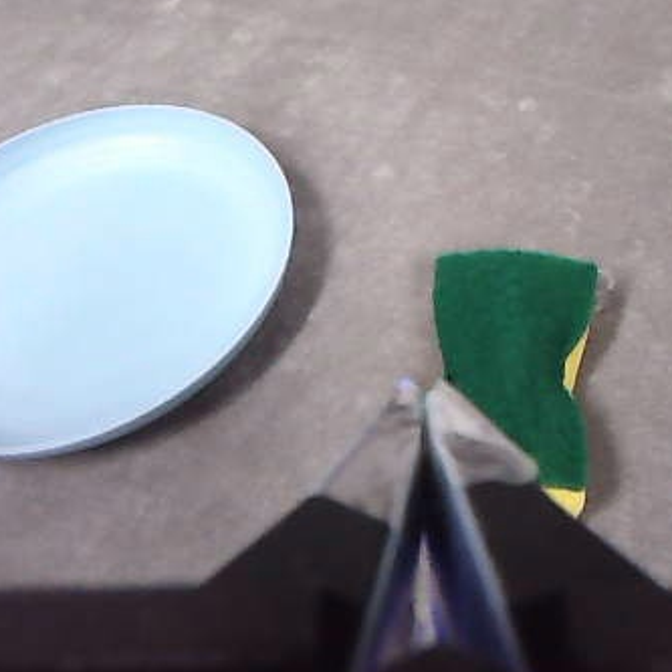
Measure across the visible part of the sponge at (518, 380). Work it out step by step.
Real size ≈ 5.0 cm
Edges: (446, 377), (573, 383)
Size in the image = sqrt((573 - 446)^2 + (383 - 377)^2) = 127 px
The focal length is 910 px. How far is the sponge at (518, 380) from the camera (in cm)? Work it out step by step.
Depth = focal length * real size / size in the image = 910 * 5.0 / 127 = 35.8 cm
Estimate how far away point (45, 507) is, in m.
0.367
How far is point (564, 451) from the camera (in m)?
0.319
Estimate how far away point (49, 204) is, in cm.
46.7
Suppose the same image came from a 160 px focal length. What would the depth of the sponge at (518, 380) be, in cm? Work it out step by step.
Depth = focal length * real size / size in the image = 160 * 5.0 / 127 = 6.3 cm
